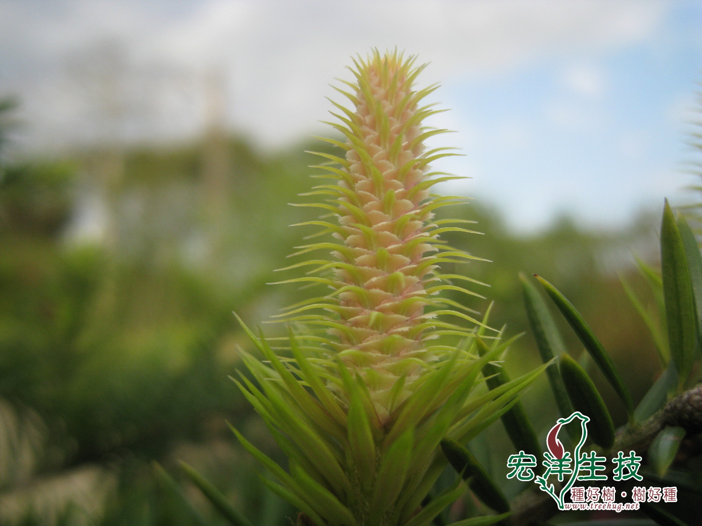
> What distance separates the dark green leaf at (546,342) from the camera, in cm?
About 8.2 cm.
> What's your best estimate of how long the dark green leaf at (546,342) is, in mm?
Roughly 25 mm at its longest.
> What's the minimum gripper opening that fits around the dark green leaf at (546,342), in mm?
Approximately 4 mm.
